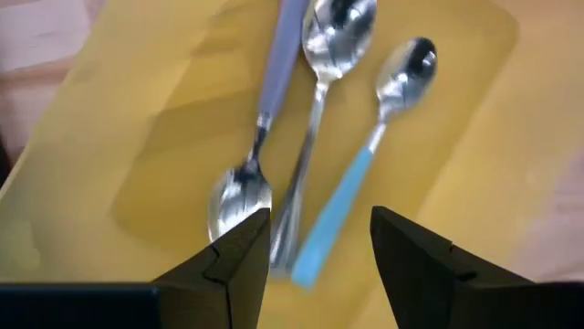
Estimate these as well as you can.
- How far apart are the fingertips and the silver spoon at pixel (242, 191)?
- approx. 63 millimetres
